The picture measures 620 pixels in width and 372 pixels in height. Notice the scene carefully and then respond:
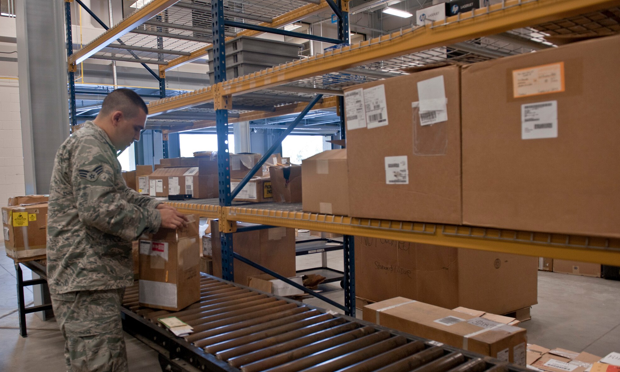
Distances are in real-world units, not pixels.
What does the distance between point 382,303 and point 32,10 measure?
4793mm

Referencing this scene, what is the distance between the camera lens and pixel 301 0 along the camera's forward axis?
3751mm

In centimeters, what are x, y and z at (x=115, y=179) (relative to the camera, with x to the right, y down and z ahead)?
(-97, -3, 220)

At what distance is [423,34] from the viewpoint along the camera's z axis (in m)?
1.60

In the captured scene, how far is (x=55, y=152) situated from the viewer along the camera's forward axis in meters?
5.14

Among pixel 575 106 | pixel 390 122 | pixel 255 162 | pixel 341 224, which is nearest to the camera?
pixel 575 106

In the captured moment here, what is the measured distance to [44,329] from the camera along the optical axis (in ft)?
15.1

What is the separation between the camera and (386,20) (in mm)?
13043

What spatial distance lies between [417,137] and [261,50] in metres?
1.89

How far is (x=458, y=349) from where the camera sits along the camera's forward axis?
180cm

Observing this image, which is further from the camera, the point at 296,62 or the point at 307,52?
the point at 307,52

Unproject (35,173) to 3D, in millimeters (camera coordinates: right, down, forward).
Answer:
(-3058, -140, 4921)

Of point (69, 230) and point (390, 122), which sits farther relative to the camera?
point (69, 230)

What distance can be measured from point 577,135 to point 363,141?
782 millimetres

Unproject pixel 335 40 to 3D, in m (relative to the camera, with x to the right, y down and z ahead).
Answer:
(0.22, -1.23, 3.75)

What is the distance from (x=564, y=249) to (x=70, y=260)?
2058 millimetres

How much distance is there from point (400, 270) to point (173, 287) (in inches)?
100.0

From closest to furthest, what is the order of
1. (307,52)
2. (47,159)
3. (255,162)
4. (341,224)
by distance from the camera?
(341,224) < (255,162) < (47,159) < (307,52)

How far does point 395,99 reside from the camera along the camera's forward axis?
167 cm

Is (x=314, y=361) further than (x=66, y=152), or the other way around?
(x=66, y=152)

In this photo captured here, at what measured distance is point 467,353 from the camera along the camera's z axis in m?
1.75

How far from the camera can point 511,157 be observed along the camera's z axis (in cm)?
136

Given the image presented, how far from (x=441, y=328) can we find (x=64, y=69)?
4911 millimetres
